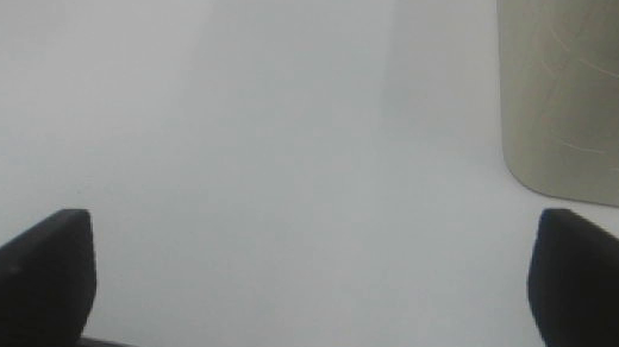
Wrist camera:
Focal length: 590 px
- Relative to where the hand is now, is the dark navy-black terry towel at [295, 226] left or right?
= Not in frame.
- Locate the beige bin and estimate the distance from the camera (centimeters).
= [599, 35], 29.0 centimetres
